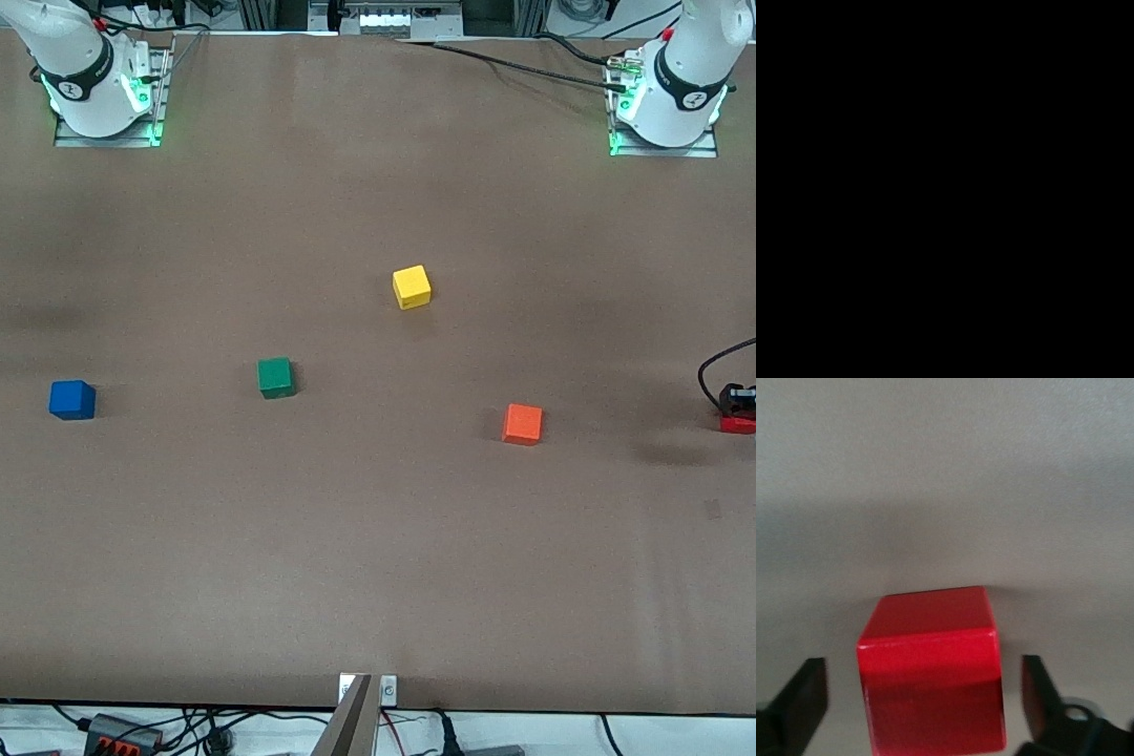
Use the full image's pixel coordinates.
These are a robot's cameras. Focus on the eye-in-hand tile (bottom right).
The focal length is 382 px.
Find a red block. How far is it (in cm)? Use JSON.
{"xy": [932, 672], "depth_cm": 13.1}
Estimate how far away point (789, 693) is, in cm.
12.6
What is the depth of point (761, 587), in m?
0.173
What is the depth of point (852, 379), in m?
0.161
